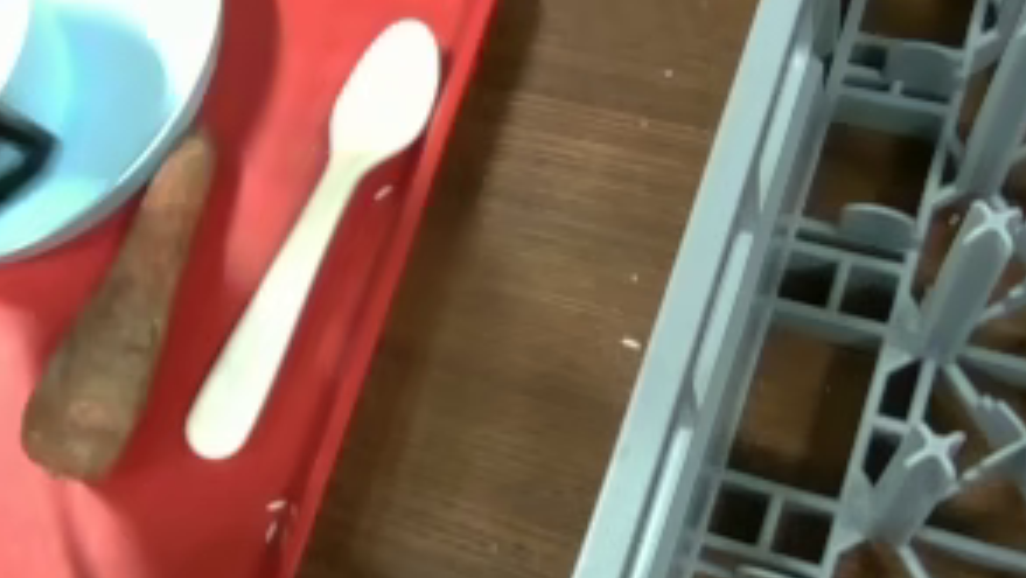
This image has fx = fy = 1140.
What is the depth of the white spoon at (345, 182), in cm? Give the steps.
Actual span: about 16.1 cm
Edges: (208, 458), (424, 26)
Span in pixels = sqrt((424 - 208)^2 + (458 - 26)^2) = 483 px
Distance from the camera = focal length * actual span / span in pixels = 1140 * 16.1 / 483 = 38.0 cm
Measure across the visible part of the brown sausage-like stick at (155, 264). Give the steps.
Actual span: about 12.1 cm
Edges: (52, 472), (212, 152)
Span in pixels = sqrt((212 - 52)^2 + (472 - 152)^2) = 358 px
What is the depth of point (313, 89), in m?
0.40
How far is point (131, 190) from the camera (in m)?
0.39
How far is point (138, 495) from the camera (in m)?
0.37
